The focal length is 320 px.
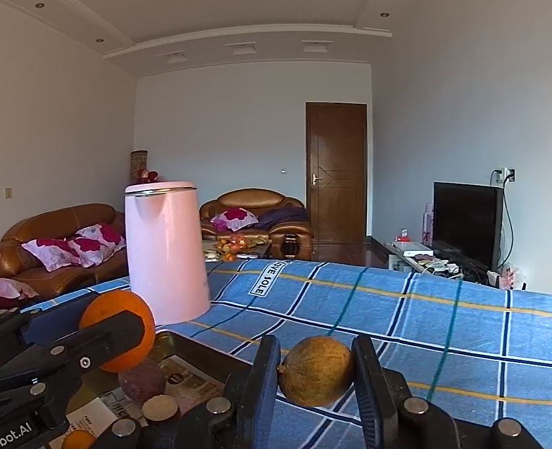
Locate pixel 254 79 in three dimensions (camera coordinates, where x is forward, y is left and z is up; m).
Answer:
(4.270, 0.349, 2.112)

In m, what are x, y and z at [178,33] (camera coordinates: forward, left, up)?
(3.311, 1.274, 2.401)

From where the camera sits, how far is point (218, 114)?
4.329 metres

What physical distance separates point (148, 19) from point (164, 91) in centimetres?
150.5

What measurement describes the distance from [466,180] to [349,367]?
2.189 m

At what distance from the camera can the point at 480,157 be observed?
1674mm

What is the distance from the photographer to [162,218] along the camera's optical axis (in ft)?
1.459

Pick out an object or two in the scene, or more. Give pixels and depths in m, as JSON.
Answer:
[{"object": "blue checked tablecloth", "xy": [489, 371], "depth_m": 0.269}, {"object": "brownish-green round fruit", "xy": [316, 370], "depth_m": 0.097}]

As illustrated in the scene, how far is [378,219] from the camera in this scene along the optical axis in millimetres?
4199

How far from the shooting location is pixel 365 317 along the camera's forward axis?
413 millimetres

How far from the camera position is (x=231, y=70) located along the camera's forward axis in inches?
167.53

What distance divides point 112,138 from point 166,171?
98.8 centimetres

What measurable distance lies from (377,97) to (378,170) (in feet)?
3.439

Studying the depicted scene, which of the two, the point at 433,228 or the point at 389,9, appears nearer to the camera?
the point at 433,228

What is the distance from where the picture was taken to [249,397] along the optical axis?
7.8 cm

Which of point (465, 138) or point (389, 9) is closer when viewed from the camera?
point (465, 138)

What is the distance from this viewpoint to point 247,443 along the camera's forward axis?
0.206ft

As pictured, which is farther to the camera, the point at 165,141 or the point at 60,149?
the point at 165,141
